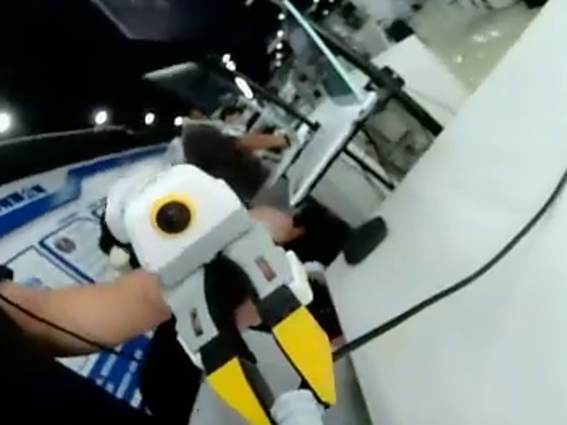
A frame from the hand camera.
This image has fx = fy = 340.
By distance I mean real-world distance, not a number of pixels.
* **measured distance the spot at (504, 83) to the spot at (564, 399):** 22.0 inches
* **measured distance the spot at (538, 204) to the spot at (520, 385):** 7.7 inches
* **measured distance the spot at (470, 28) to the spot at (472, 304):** 175.5 inches
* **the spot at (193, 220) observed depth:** 7.9 inches
